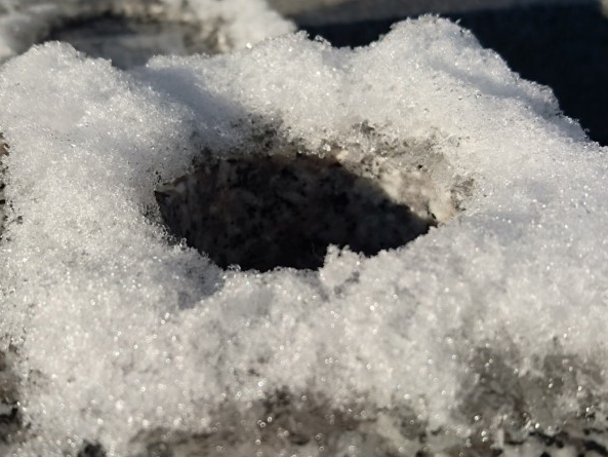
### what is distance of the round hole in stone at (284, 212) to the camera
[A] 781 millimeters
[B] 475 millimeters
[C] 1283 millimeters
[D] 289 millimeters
[D]

